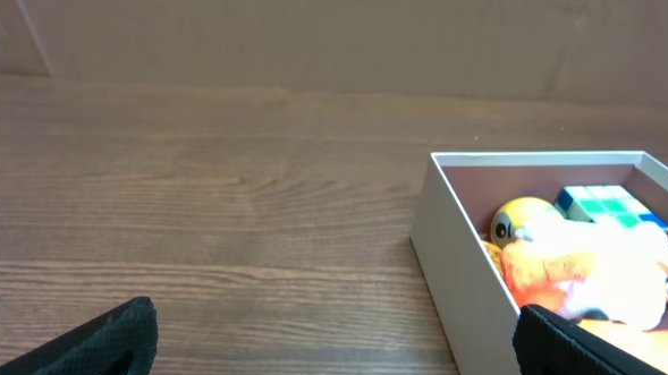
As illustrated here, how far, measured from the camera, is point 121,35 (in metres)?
0.549

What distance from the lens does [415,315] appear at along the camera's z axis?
27.7 centimetres

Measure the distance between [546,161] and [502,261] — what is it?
4.38 inches

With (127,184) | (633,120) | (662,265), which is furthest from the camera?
(633,120)

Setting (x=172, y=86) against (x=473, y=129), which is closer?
(x=473, y=129)

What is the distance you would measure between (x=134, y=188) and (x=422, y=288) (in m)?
0.299

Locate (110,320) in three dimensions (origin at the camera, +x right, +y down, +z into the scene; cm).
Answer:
(-4.8, 2.8, 7.9)

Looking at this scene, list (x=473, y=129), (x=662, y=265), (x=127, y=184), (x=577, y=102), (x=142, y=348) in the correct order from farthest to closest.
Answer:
1. (x=577, y=102)
2. (x=473, y=129)
3. (x=127, y=184)
4. (x=662, y=265)
5. (x=142, y=348)

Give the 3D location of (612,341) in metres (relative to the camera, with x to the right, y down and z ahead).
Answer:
(0.154, 0.085, 0.200)

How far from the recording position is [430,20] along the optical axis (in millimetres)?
539

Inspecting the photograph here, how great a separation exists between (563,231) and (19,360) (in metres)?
0.281

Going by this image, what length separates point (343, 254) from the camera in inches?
12.68

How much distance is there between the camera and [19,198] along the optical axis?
35.7 centimetres

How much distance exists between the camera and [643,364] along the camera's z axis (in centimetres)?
6.3

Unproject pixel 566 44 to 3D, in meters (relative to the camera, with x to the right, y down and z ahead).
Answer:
(0.361, -0.222, 0.562)

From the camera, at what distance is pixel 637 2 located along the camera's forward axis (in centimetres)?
52.6

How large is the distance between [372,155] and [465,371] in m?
0.271

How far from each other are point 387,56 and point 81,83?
481 millimetres

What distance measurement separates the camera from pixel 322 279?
0.300 metres

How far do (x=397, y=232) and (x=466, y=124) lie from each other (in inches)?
10.45

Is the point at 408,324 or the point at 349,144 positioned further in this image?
the point at 349,144

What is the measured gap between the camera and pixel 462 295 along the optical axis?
9.29 inches

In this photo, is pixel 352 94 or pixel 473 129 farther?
pixel 352 94
